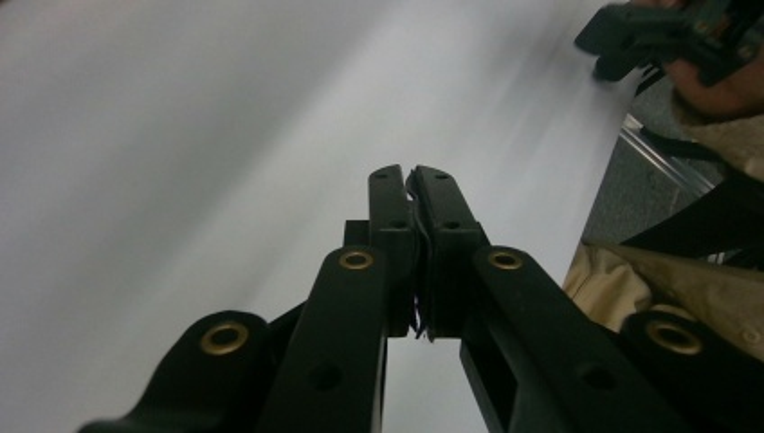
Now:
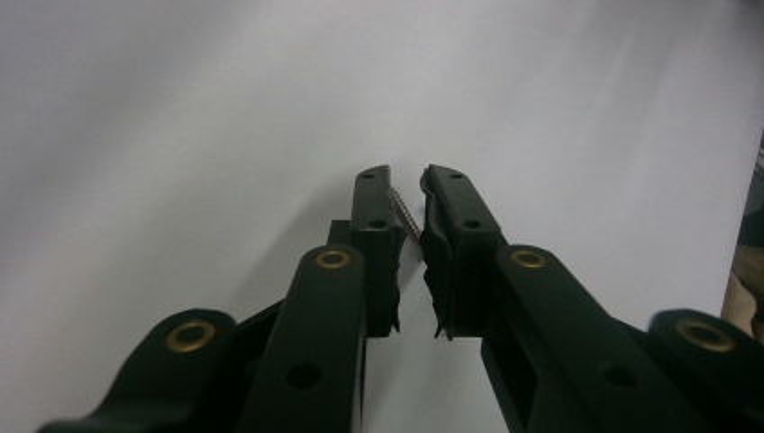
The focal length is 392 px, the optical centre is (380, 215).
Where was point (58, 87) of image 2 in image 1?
[231, 143]
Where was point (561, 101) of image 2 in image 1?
[482, 151]
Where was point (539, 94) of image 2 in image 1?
[470, 147]
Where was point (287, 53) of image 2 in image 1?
[337, 125]
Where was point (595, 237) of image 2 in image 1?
[498, 225]
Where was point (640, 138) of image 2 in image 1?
[528, 172]
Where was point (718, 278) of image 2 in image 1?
[567, 250]
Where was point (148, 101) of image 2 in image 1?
[272, 150]
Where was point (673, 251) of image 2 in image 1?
[542, 234]
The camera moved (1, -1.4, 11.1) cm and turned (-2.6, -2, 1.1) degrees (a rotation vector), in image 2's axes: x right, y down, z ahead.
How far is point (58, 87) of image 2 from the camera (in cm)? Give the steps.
Match in image 1: (231, 143)
Lens distortion: small
Corrected for the turn = (231, 143) rotated by (2.6, 2, -1.1) degrees = (244, 128)
Shift in x = 244 − 58 = 186 px
Pixels from centre = 244 − 380 = -136 px
Depth = (focal length × move right − pixels from centre × move ahead) ÷ shift = (392 × 1 − (-136) × 11.1) ÷ 186 = (392 − (-1509.6)) ÷ 186 = 1901.6 ÷ 186 = 10.2 cm
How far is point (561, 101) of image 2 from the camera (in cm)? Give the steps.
Match in image 1: (482, 151)
Lens distortion: small
Corrected for the turn = (482, 151) rotated by (2.6, 2, -1.1) degrees = (496, 130)
Shift in x = 496 − 561 = -65 px
Pixels from centre = 496 − 380 = 116 px
Depth = (focal length × move right − pixels from centre × move ahead) ÷ shift = (392 × 1 − 116 × 11.1) ÷ (-65) = (392 − 1287.6) ÷ (-65) = -895.6 ÷ (-65) = 13.8 cm
